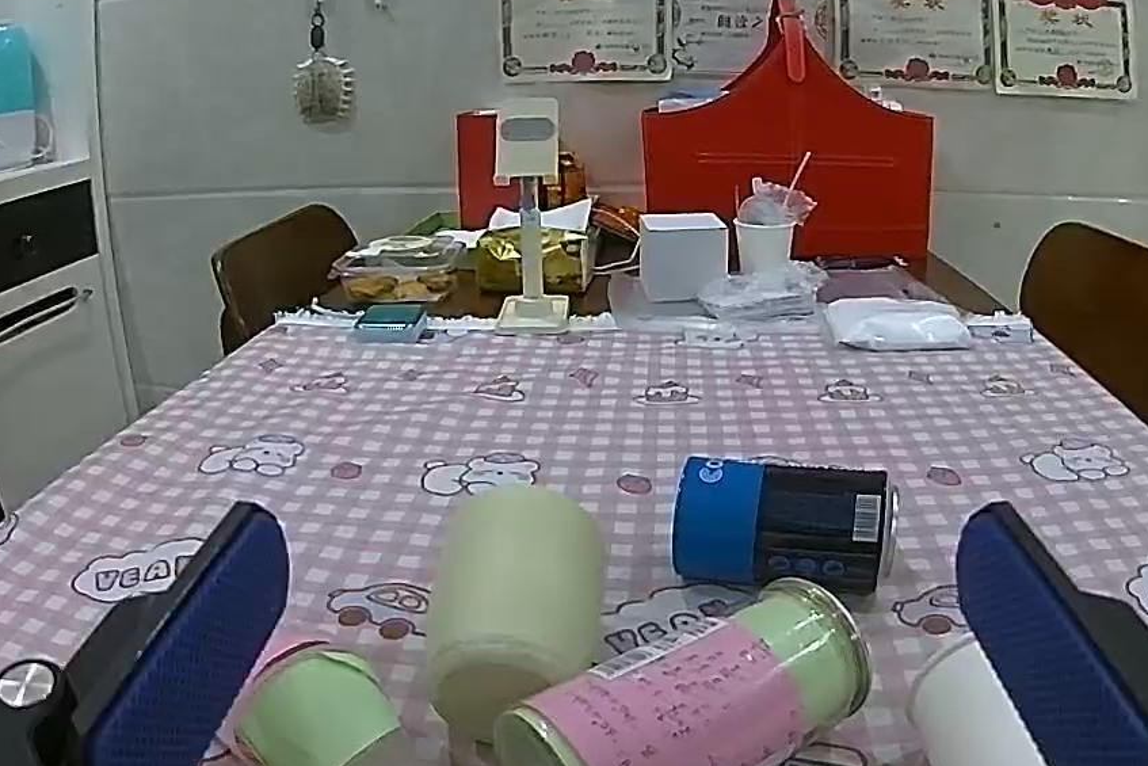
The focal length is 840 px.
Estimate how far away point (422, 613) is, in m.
0.409
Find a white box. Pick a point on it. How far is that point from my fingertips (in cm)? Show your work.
Where the fingertips would meet: pixel (627, 507), depth ≈ 12.9 cm
White box: pixel (685, 255), depth ≈ 97.6 cm
Forward = object depth − fingertip depth = 97.6 − 12.9 = 84.7 cm
Right of the fingertips ≈ 7.4 cm
Down from the fingertips ≈ -6.0 cm
Straight-line distance = √(forward² + right² + down²) = √(84.7² + 7.4² + (-6.0)²) = 85.2 cm
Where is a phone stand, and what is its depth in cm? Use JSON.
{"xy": [536, 221], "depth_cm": 88.7}
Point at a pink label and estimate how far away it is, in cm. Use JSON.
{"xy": [685, 716], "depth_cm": 25.9}
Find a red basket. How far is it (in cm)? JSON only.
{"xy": [872, 179], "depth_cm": 115.1}
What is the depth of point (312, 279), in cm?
108.2
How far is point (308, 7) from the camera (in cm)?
134.7
